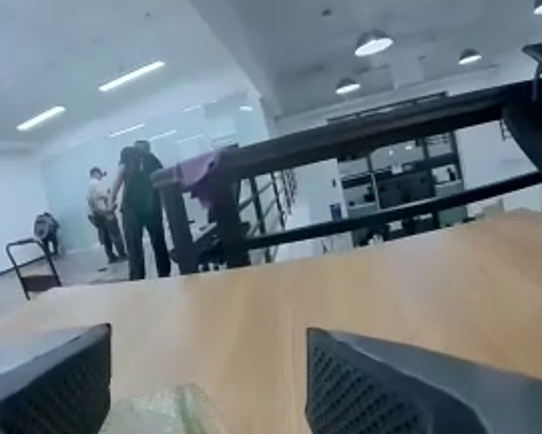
<question>For the log: distance between the railing seen at (378,127) and the surface at (326,264)?
[A] 17.4 centimeters
[B] 34.7 centimeters
[C] 8.7 centimeters
[D] 4.4 centimeters</question>
<answer>B</answer>
<question>For the log: distance between the surface at (151,292) and the surface at (43,284)?
[A] 68.1 centimeters
[B] 195.8 centimeters
[C] 115.5 centimeters</question>
<answer>B</answer>
<question>For the log: distance between the surface at (225,220) and the surface at (292,362)?
[A] 52.7 centimeters
[B] 6.6 centimeters
[C] 26.3 centimeters
[D] 13.1 centimeters</question>
<answer>A</answer>
<question>For the log: distance between the surface at (243,43) and the surface at (452,342)?
[A] 3112.1 centimeters
[B] 670.8 centimeters
[C] 1444.8 centimeters
[D] 311.4 centimeters</question>
<answer>D</answer>
<question>So which is further, the surface at (243,43) or the railing seen at (378,127)?
[A] the surface at (243,43)
[B] the railing seen at (378,127)</question>
<answer>A</answer>
